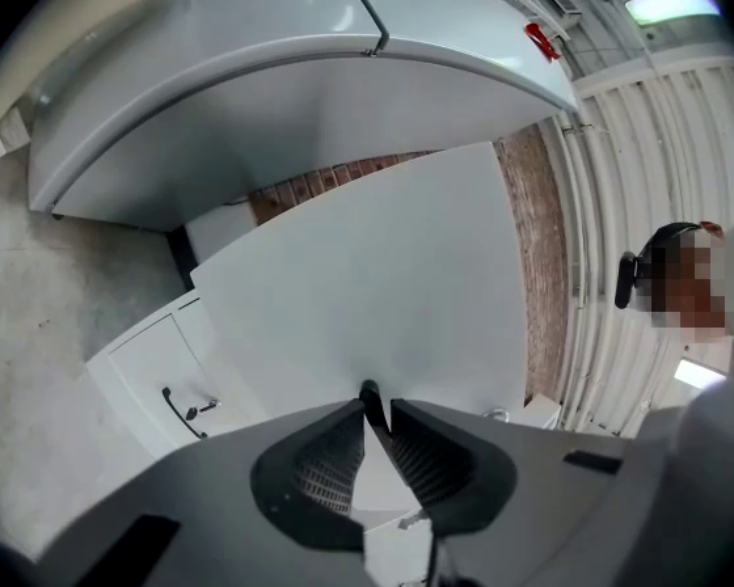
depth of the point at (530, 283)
45.8 inches.
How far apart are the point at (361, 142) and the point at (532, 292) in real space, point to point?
57.6 inches.
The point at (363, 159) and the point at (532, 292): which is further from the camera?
The point at (532, 292).
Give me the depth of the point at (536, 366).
54.3 inches.
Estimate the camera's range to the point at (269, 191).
26.2 inches.
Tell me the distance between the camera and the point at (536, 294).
47.5 inches.
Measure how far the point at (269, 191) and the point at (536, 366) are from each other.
89.9 inches.
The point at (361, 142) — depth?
21.5 inches.
